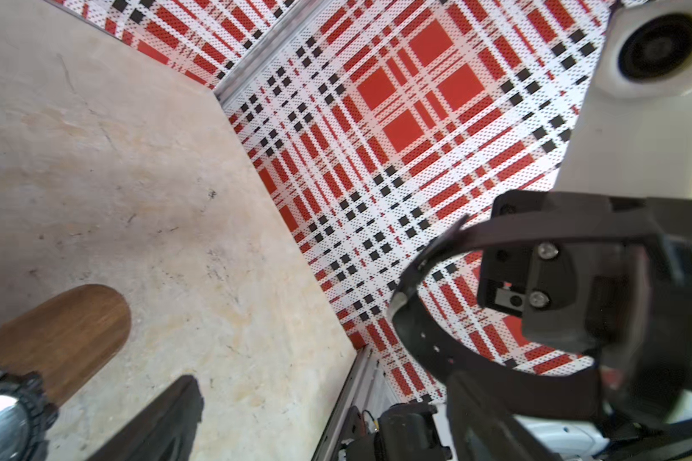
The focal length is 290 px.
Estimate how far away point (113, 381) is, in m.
0.245
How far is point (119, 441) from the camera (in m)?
0.066
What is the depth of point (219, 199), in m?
0.514
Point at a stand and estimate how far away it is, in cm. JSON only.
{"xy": [60, 336], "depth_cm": 16.4}
